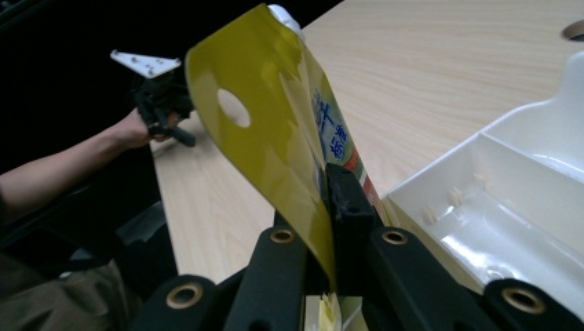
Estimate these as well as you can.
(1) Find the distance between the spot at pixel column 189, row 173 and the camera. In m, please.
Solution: 0.50 m
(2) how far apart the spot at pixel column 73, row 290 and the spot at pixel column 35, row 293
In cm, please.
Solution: 4 cm
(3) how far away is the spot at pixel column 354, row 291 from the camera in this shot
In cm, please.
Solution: 8 cm
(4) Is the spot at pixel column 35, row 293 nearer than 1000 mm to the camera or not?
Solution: yes
